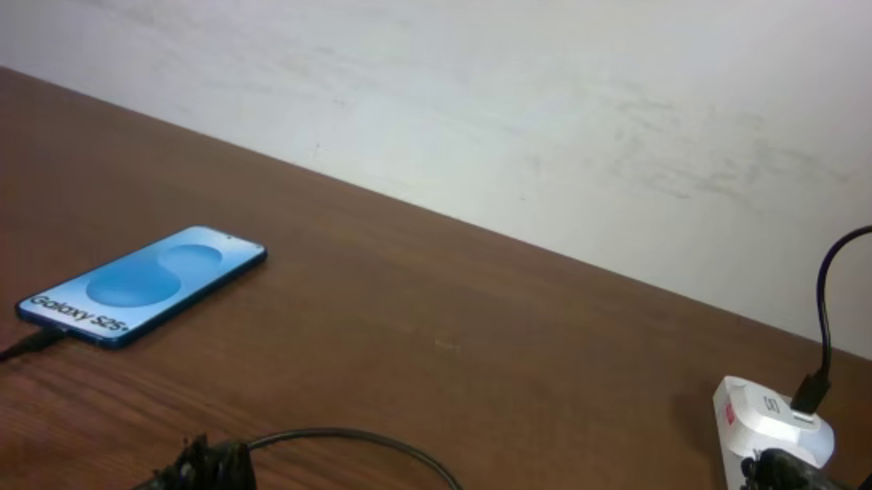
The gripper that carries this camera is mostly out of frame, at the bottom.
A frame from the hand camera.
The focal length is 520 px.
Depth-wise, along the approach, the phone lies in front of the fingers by 9.3 inches.
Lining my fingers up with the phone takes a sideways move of 10.5 inches left.
